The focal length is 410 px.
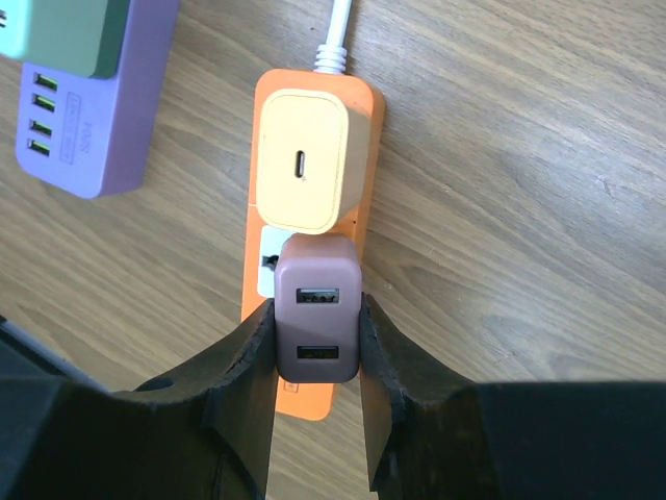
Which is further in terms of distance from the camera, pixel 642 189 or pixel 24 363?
pixel 24 363

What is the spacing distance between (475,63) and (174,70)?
5.74 inches

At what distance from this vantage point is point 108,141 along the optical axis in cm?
19.2

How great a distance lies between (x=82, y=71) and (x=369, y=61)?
0.392 ft

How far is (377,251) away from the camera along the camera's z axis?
0.21 m

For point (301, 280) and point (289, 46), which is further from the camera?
point (289, 46)

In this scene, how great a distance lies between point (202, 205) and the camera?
223 mm

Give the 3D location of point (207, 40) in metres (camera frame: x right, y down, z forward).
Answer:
(-0.062, -0.104, 0.199)

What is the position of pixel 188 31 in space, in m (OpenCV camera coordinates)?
(-0.072, -0.109, 0.200)

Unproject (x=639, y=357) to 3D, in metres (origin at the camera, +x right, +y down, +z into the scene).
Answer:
(0.143, 0.049, 0.191)

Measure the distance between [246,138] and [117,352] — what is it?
16.6 centimetres

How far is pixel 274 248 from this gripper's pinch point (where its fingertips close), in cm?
4.7

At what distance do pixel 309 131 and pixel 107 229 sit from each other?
0.17 m

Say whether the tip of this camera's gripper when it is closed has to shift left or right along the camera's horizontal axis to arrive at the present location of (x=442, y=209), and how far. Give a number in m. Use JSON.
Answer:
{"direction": "right", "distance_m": 0.056}

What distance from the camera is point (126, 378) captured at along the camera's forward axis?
0.881ft

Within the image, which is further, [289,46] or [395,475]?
[289,46]

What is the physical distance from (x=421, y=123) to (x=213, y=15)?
112 millimetres

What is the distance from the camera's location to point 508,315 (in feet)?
0.66

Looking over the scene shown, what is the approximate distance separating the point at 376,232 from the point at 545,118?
8.9cm

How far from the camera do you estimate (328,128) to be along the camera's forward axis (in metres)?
0.12

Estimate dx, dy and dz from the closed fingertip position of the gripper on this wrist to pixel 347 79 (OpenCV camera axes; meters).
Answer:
(0.010, -0.087, 0.011)

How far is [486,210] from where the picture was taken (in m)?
0.19

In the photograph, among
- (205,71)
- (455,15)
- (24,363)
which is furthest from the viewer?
(24,363)

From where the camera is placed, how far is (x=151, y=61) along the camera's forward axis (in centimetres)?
19.5

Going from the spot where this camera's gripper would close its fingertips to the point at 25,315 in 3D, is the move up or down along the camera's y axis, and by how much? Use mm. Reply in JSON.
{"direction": "down", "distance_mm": 23}

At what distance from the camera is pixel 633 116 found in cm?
16.6

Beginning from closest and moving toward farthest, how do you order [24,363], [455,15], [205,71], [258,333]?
[258,333] < [455,15] < [205,71] < [24,363]
